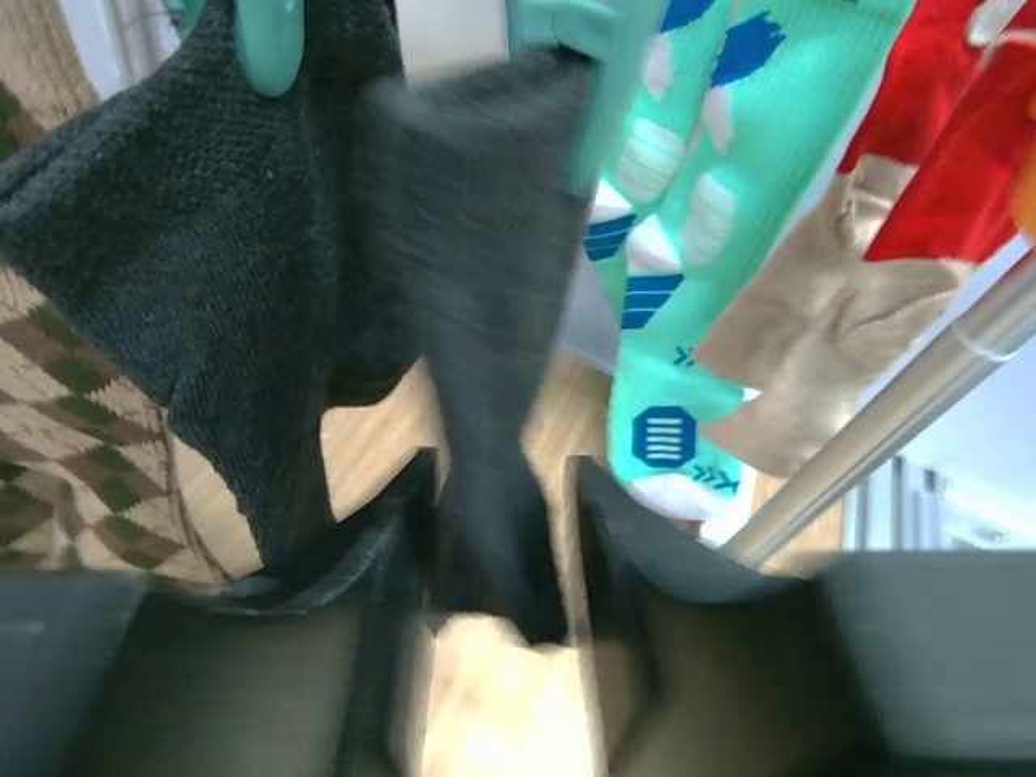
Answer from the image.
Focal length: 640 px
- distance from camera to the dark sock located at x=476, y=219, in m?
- 0.11 m
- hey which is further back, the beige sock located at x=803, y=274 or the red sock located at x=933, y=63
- the beige sock
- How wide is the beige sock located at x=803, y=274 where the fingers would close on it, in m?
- 0.03 m
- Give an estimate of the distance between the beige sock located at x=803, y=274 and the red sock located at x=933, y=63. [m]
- 0.09 m
